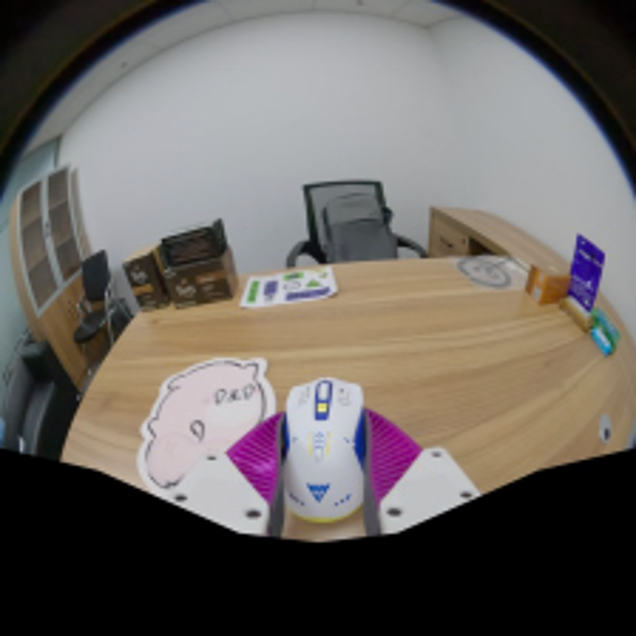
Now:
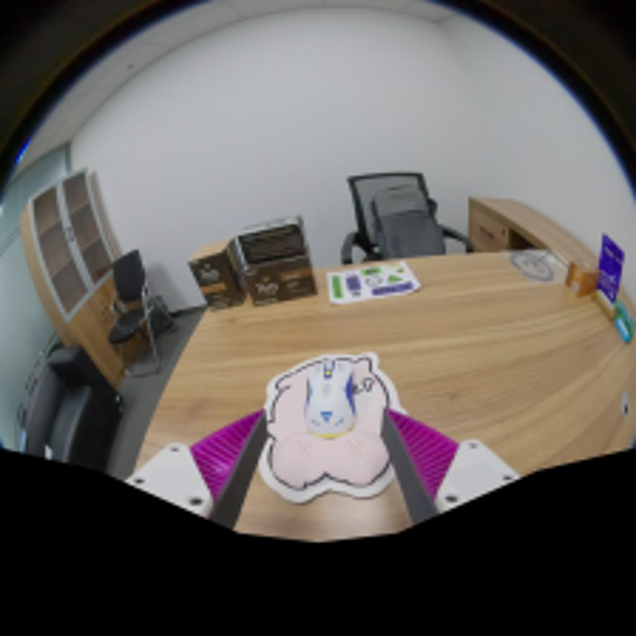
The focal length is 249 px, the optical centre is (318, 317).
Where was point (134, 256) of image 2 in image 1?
[101, 257]
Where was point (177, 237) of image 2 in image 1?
[141, 239]
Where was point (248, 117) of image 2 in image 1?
[216, 123]
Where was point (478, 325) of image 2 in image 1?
[395, 334]
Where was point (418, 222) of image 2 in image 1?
[370, 231]
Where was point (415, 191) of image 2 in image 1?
[371, 200]
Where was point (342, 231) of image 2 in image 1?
[299, 240]
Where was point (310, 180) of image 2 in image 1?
[270, 187]
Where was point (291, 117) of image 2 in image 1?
[256, 124]
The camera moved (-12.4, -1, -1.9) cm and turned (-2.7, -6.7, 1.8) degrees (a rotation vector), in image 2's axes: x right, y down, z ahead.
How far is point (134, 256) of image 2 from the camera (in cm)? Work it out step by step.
Same point in image 1: (101, 257)
Lens distortion: too large to triangulate
Depth ≈ 149.1 cm
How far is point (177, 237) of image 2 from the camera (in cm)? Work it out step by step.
Same point in image 1: (141, 239)
Lens distortion: too large to triangulate
Depth ≈ 169.7 cm
